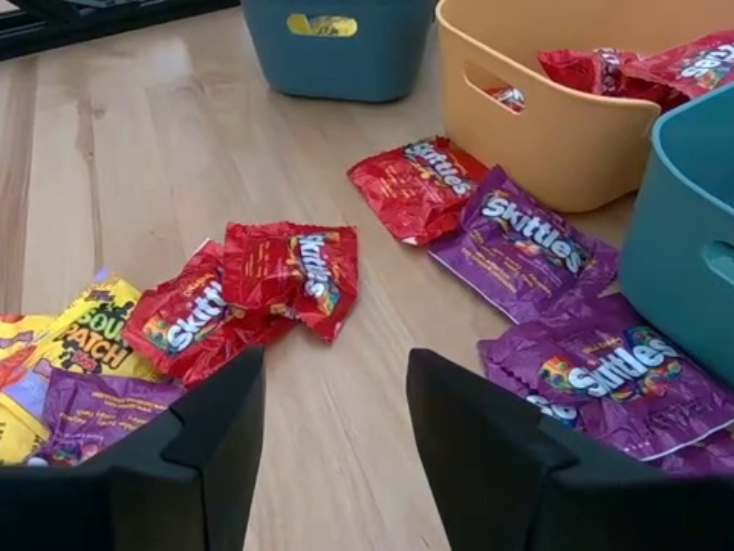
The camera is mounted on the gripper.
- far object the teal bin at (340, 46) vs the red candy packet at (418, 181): The teal bin.
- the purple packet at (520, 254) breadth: 72 millimeters.
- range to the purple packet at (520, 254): 246 millimeters.
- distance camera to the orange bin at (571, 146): 236 millimeters.
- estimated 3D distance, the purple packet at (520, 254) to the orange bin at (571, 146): 56 millimeters.
